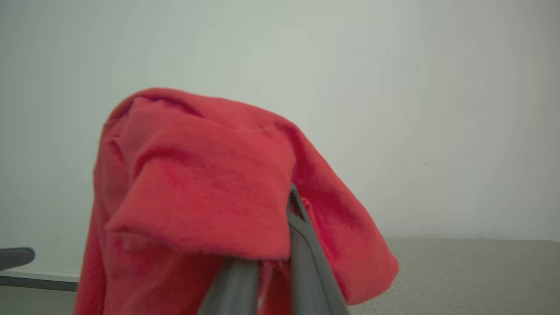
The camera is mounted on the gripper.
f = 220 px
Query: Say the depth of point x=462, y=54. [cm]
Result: 61.5 cm
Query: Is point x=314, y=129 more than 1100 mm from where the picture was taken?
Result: No
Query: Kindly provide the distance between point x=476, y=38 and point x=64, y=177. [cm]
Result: 129.4 cm
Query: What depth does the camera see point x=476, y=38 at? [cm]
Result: 60.2 cm
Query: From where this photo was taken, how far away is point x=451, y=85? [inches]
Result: 25.1 in
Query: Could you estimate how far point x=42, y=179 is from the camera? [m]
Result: 0.597 m
